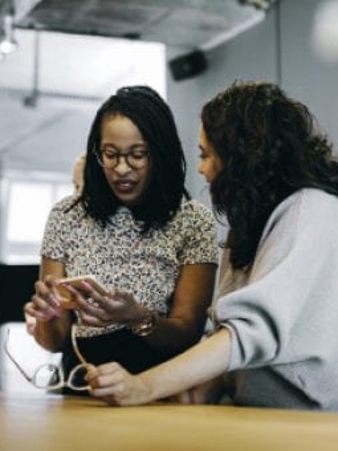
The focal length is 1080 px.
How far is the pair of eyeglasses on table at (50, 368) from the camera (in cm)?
192.6
